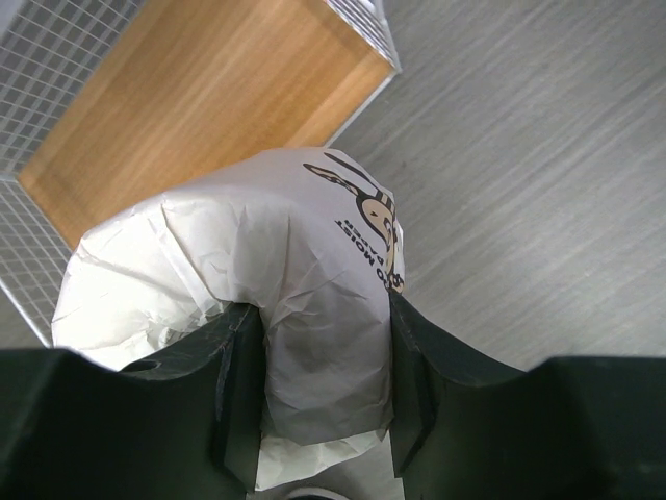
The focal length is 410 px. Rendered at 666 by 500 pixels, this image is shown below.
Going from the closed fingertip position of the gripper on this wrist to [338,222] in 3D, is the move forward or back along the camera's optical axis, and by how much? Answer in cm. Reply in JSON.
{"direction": "back", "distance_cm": 2.9}

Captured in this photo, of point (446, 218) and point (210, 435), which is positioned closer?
point (210, 435)

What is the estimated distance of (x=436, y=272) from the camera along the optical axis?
28.7 cm

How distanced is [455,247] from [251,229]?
8.06 inches

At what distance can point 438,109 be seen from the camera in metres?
0.28

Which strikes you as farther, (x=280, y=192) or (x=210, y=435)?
(x=280, y=192)

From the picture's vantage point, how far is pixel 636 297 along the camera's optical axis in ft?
0.85

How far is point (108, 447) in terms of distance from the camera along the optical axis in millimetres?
48

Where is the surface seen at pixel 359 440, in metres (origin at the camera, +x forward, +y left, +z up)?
(0.121, -0.007, -0.057)

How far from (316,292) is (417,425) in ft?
0.14

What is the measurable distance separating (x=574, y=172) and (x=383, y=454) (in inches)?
9.41

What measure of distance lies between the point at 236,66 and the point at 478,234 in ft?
0.70

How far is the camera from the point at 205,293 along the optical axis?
11.4 cm

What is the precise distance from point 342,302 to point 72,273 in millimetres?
81

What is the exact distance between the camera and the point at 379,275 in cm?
12.2

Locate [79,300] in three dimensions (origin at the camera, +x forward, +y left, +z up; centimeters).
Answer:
(12.1, 7.7, -1.5)

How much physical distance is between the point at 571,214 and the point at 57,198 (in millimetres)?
405

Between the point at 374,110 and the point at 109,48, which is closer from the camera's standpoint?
the point at 374,110

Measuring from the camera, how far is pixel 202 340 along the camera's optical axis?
0.09 meters

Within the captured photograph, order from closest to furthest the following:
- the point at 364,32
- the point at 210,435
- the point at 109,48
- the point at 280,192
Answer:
1. the point at 210,435
2. the point at 280,192
3. the point at 364,32
4. the point at 109,48

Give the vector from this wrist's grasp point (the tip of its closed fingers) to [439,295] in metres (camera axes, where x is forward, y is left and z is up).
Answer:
(0.138, -0.077, -0.014)

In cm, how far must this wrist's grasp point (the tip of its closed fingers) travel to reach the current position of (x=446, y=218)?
16.2

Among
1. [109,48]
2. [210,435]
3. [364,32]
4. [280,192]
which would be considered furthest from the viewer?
[109,48]

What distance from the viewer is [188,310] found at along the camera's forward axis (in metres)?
0.12

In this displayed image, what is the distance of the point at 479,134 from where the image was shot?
0.909 ft

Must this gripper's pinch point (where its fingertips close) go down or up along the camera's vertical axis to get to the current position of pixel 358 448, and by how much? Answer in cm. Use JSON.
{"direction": "down", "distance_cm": 4.2}

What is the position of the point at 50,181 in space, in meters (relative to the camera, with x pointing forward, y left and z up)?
(0.351, 0.247, 0.059)
